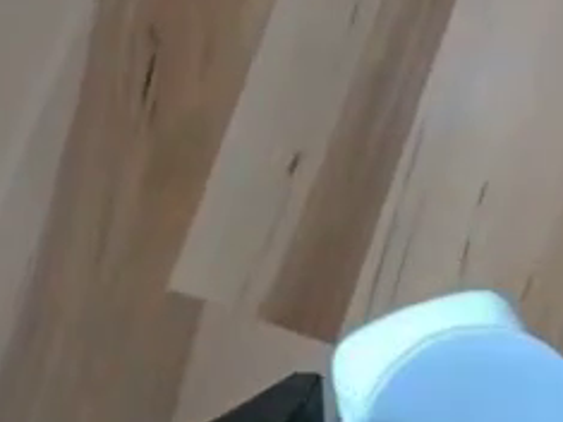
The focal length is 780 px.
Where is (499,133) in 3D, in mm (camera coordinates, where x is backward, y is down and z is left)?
(-203, -21, -58)

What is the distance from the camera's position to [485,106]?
0.205 m

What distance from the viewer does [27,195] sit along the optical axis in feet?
0.687

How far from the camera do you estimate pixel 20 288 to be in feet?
0.675

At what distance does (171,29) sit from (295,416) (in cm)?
14.4

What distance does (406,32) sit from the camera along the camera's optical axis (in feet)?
0.687

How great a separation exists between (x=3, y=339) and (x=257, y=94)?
86 millimetres

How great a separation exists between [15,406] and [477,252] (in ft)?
0.393

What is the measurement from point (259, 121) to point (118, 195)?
40 millimetres

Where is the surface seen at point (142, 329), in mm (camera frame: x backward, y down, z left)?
(-202, 30, 33)

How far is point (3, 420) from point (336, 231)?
9.2cm

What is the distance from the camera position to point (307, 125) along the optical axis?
0.680ft

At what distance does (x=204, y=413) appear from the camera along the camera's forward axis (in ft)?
0.647

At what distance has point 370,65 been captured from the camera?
20.9 cm

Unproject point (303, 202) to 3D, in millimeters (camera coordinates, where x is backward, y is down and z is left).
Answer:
(-204, -2, -6)

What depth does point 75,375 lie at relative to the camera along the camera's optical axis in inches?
7.93

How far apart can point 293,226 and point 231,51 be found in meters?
0.048

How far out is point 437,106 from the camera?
0.206 m
